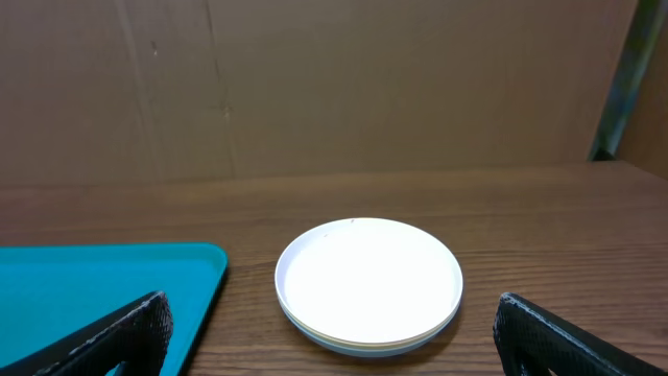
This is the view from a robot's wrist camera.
I want to know the distance between the gripper fingertips and the white plate at pixel (370, 283). Answer: Roughly 26.8 centimeters.
For this image, determine the depth of the tray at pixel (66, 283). Answer: Roughly 38.4 centimeters.
How far laterally do the gripper fingers have to travel to be aligned with the tray? Answer: Left by 30.5 centimeters.
